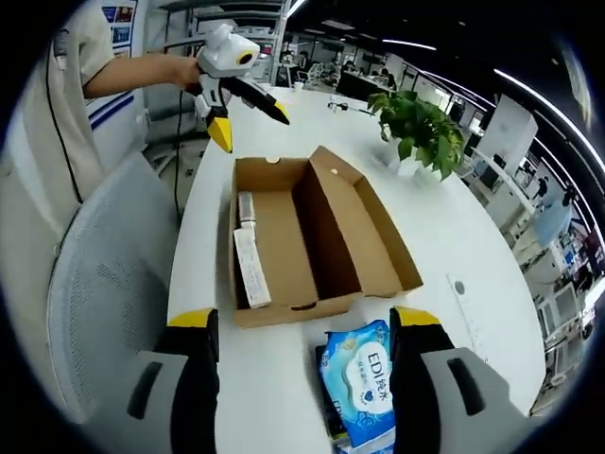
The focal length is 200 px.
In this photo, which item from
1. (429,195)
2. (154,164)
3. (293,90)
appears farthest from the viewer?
(154,164)

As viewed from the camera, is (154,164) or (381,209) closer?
(381,209)

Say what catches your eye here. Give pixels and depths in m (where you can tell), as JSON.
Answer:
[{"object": "grey mesh chair", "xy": [104, 284]}, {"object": "potted green plant", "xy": [420, 129], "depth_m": 0.464}, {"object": "soft blue wipes pack", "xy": [357, 383], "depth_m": 0.180}, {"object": "open brown shoe box", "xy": [312, 227], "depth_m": 0.373}]

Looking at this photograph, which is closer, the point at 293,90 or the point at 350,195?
the point at 350,195

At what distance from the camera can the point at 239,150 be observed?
544 mm

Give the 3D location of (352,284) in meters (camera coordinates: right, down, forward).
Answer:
(0.063, 0.078, 0.244)

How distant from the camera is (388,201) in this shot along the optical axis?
1.666ft

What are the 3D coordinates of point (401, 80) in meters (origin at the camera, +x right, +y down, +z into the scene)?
(3.091, -4.521, 4.531)

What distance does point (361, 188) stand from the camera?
0.46 m

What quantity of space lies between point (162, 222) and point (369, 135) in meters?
0.89

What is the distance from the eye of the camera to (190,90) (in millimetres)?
221

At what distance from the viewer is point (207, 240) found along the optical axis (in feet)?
1.08

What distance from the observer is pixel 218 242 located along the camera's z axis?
0.33 metres

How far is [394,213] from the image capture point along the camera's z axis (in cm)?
48.0

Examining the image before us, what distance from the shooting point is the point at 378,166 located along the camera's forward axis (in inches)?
24.92

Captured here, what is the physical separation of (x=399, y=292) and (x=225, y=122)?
0.36 m

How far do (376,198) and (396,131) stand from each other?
278 millimetres

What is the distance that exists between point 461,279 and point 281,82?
530.8 centimetres
